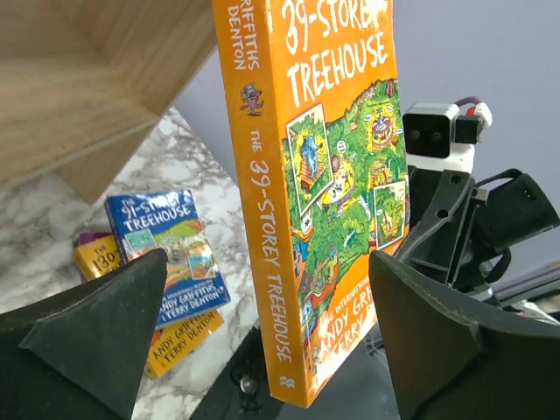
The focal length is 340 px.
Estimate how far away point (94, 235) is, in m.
0.482
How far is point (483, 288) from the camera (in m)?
0.365
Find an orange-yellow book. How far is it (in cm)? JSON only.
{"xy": [310, 65], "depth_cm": 14.2}
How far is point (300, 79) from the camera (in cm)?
13.7
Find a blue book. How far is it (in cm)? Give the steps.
Location: (152, 220)
Endpoints: (145, 194), (190, 316)
Size in the image = √((190 - 145)² + (316 - 194)²) = 130 px
Physical size ≈ 19.5 cm
Depth = focal length · physical size / size in the image = 340 · 19.5 / 130 = 51.0 cm
